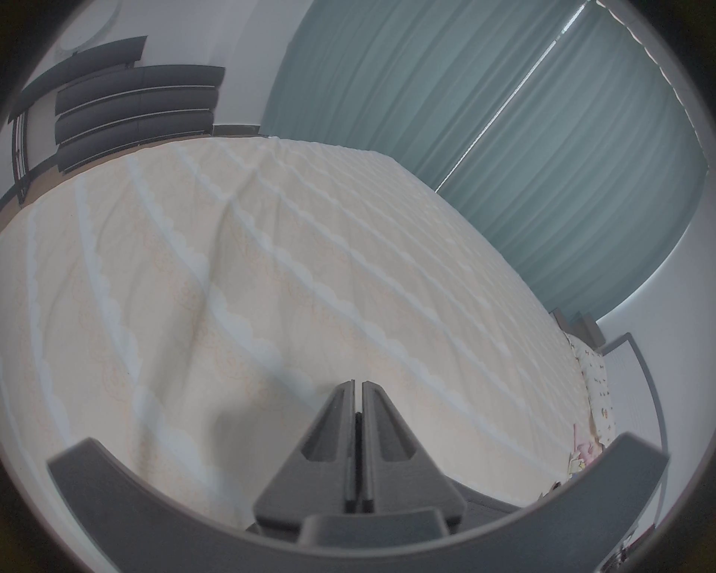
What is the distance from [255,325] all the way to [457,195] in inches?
53.06

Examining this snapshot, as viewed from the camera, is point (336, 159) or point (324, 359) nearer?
point (324, 359)

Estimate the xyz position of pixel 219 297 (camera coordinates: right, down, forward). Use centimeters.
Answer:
(-10.0, 0.8, 12.3)

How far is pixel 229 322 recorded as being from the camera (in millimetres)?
118

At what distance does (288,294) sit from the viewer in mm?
155

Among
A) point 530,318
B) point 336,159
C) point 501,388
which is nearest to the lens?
point 501,388

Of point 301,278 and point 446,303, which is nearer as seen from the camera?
point 301,278

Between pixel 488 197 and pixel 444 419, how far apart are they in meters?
1.317

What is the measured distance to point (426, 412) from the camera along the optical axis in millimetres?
146

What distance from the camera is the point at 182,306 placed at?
0.100 metres

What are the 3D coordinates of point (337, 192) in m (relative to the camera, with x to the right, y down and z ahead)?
(-0.034, -0.165, 0.317)

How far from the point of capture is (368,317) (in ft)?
0.591

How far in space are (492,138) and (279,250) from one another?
1.349m

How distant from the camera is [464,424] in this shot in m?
0.155

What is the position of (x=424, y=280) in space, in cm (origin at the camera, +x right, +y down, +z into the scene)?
(9.8, -0.9, 27.1)

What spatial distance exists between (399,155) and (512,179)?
29.16 inches

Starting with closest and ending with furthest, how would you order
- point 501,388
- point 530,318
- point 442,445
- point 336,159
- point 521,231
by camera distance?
1. point 442,445
2. point 501,388
3. point 336,159
4. point 530,318
5. point 521,231

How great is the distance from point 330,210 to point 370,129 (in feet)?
4.264

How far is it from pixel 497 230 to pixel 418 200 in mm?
905

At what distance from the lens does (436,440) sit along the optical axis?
13.3 centimetres

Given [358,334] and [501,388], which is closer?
[358,334]

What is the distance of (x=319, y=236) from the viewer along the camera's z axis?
219mm

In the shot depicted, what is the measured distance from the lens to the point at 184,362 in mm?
87
